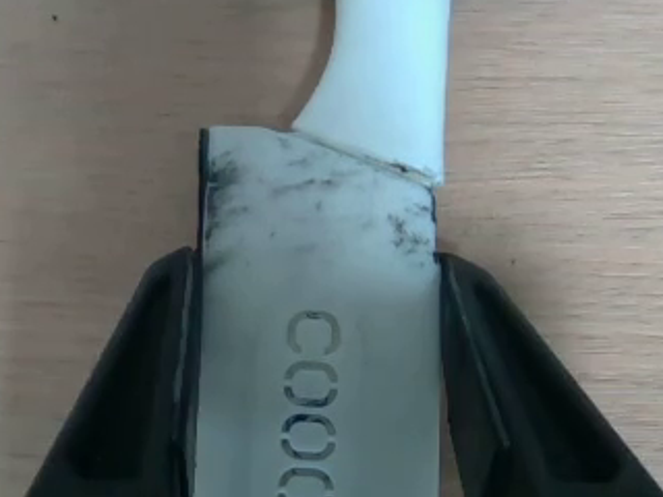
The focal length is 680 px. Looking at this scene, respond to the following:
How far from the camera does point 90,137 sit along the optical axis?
15.3 cm

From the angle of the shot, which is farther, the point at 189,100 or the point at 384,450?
the point at 189,100

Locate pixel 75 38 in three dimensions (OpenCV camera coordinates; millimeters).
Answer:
(-60, -49, 157)

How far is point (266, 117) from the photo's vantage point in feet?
0.504

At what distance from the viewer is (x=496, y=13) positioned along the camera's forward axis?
0.532 feet

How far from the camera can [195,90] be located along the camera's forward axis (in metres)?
0.155

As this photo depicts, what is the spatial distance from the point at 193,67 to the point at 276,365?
0.247 feet

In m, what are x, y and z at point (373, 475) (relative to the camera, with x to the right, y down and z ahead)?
(0.007, 0.039, 0.116)

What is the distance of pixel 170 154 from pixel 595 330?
3.95 inches

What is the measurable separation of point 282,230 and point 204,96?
47 millimetres

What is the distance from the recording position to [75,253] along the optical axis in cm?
14.6

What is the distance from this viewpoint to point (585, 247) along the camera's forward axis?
6.07 inches

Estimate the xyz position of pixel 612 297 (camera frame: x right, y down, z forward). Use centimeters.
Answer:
(6.0, 1.1, 15.1)

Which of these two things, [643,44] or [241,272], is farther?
[643,44]

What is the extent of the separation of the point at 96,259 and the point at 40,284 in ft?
0.044

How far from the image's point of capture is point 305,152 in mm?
130

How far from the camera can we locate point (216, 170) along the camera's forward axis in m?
0.127

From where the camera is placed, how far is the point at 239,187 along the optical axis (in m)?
0.127

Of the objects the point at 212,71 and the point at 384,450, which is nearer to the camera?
the point at 384,450

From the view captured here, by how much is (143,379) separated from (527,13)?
12.2 centimetres

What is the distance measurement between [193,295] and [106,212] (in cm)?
4.5
